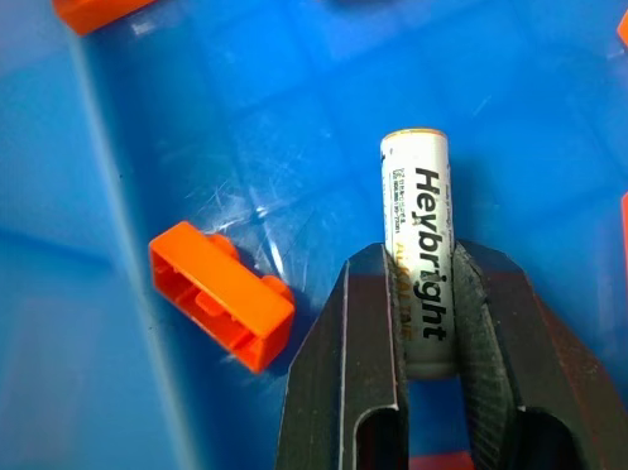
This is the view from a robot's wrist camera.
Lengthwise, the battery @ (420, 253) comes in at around five centimetres.
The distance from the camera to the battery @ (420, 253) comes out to nine centimetres.
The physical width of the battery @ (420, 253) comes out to one centimetre.
